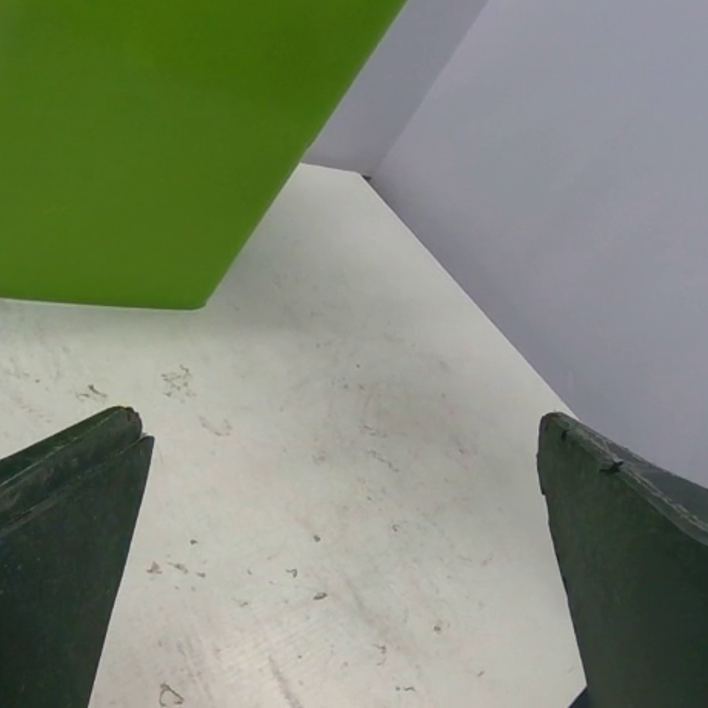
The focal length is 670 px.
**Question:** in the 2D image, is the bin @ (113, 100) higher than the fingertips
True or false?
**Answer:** true

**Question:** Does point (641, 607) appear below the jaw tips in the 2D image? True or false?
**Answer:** true

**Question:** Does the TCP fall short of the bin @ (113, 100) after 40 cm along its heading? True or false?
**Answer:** false

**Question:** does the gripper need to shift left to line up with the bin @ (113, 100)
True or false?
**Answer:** true

